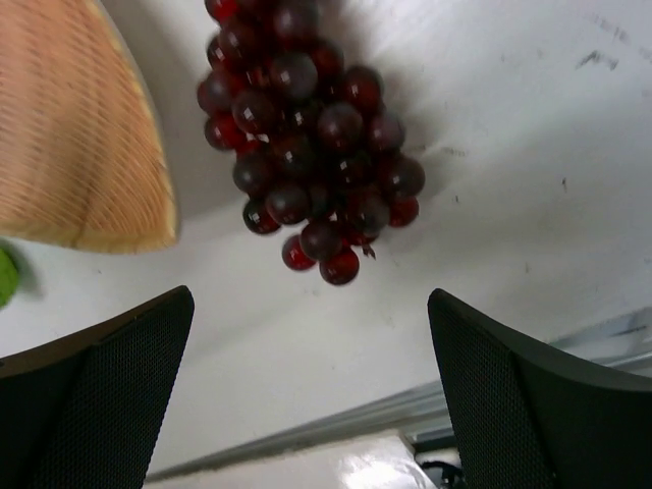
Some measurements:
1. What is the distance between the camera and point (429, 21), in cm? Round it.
18 cm.
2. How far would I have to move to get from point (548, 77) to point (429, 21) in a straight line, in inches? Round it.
approx 2 in
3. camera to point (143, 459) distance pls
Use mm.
Approximately 110 mm.
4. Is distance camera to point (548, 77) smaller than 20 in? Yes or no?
yes
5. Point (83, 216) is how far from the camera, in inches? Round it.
Roughly 11 in from the viewpoint.
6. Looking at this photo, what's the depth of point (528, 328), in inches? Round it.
Roughly 9 in from the viewpoint.
